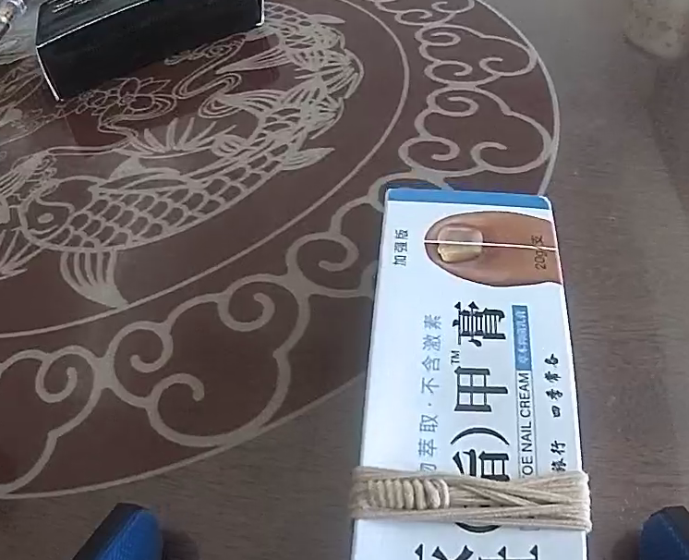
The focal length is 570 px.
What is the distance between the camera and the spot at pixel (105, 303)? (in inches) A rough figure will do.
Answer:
6 inches
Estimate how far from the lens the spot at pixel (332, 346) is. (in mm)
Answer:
140 millimetres
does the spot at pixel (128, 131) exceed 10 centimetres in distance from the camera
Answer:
Yes
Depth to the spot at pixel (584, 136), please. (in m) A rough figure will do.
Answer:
0.18 metres
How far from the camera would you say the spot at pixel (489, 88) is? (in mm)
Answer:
204 millimetres
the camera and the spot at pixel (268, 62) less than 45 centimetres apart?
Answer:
Yes
